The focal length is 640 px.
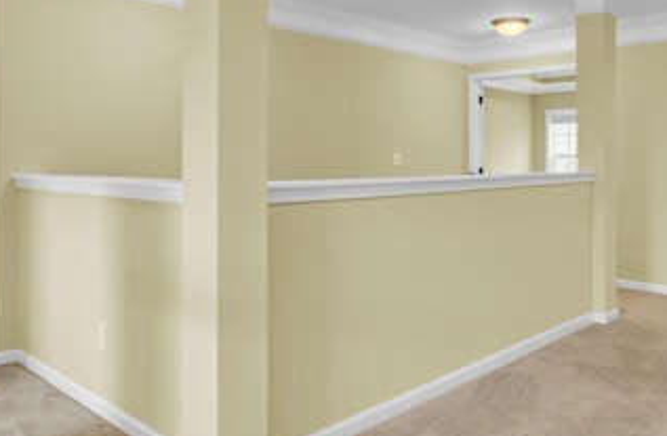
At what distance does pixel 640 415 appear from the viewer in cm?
298

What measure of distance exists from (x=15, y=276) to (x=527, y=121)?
7.50m

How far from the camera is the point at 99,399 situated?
10.3 ft

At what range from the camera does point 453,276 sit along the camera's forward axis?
3346 mm

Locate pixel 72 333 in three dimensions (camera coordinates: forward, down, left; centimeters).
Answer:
(336, 56, 129)

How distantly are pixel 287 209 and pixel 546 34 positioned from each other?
464 centimetres

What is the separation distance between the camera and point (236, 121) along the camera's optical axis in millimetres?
2159

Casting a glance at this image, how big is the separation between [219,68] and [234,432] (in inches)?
49.0

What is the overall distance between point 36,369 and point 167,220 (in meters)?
1.58

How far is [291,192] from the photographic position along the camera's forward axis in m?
2.47

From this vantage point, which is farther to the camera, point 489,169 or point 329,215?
point 489,169

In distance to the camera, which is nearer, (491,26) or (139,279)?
(139,279)

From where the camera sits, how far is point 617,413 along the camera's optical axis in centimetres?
301

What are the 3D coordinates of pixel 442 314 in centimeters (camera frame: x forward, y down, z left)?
(330, 48, -57)

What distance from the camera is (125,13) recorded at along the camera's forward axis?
4.16m

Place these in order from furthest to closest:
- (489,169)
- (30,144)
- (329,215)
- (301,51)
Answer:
(489,169) → (301,51) → (30,144) → (329,215)

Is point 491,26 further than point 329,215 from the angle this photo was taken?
Yes

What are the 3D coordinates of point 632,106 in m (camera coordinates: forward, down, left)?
(5.54, -1.01, -2.72)

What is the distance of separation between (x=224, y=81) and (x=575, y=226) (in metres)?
3.09

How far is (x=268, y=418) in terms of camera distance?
253 centimetres

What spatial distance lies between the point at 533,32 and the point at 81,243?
4776mm

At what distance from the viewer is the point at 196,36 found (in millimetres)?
2172

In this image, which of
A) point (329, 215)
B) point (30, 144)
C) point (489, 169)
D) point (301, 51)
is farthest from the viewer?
point (489, 169)
